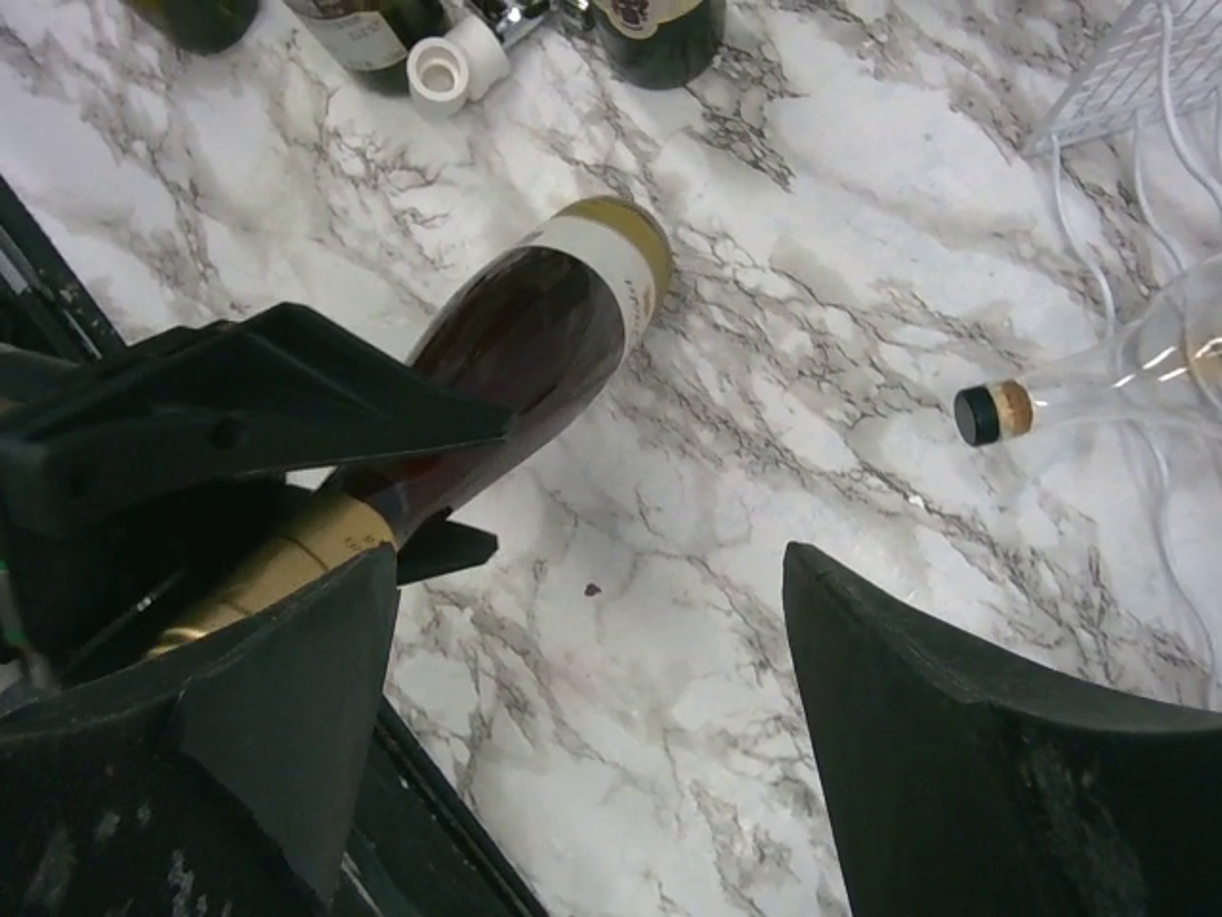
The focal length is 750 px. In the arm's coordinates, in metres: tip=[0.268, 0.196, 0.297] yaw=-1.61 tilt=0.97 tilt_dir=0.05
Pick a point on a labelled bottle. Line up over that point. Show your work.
Labelled bottle: pixel (1156, 373)
Going straight down, the gripper lands at: (680, 545)
Offset right in the image ≈ 0.253 m
Offset up in the image ≈ 0.085 m
Image right, in the arm's axes = (cos(yaw), sin(yaw)) = (cos(-1.61), sin(-1.61)) = (-0.039, -0.999)
Image up, in the arm's axes = (-sin(yaw), cos(yaw)) = (0.999, -0.039)
Move = offset right × image right + offset up × image up = 0.253 × (-0.039, -0.999) + 0.085 × (0.999, -0.039) = (0.075, -0.256) m
Goal = tip + move = (0.268, 0.196) + (0.075, -0.256) = (0.343, -0.060) m
Distance to move = √(0.075² + (-0.256)²) = 0.267 m
Already lined up (within 0.02 m)? 0.267 ≥ 0.02, so no
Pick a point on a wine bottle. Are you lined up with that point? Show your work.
Wine bottle: pixel (371, 37)
Going straight down, the gripper lands at: (680, 545)
Offset right in the image ≈ -0.157 m
Offset up in the image ≈ 0.280 m
Image right, in the arm's axes = (cos(yaw), sin(yaw)) = (cos(-1.61), sin(-1.61)) = (-0.039, -0.999)
Image up, in the arm's axes = (-sin(yaw), cos(yaw)) = (0.999, -0.039)
Move = offset right × image right + offset up × image up = -0.157 × (-0.039, -0.999) + 0.280 × (0.999, -0.039) = (0.286, 0.146) m
Goal = tip + move = (0.268, 0.196) + (0.286, 0.146) = (0.554, 0.342) m
Distance to move = √(0.286² + 0.146²) = 0.321 m
Lined up (within 0.02 m)? 0.321 ≥ 0.02, so no
